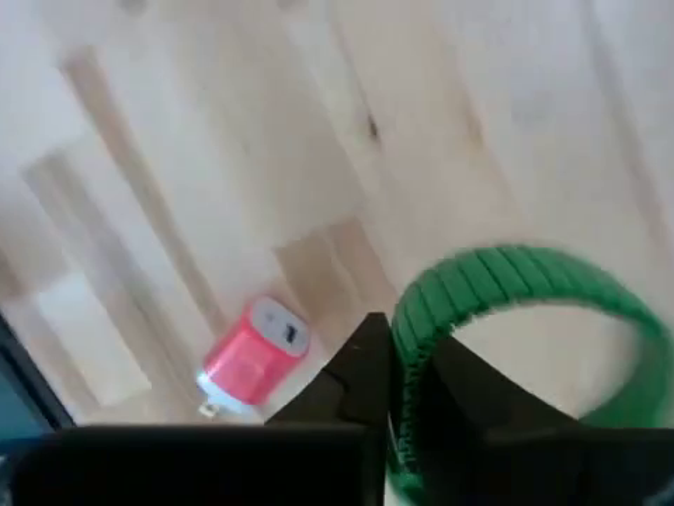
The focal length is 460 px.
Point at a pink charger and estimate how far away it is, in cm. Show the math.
Location: (252, 359)
Edge pixels: (220, 340), (276, 386)
Apparent size = sqrt((276 - 220)^2 + (386 - 340)^2) = 72 px
Actual size ≈ 2.7 cm
Distance from the camera = focal length * actual size / apparent size = 460 * 2.7 / 72 = 17.2 cm
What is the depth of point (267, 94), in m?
0.164
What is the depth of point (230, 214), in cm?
18.0
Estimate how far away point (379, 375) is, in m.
0.073
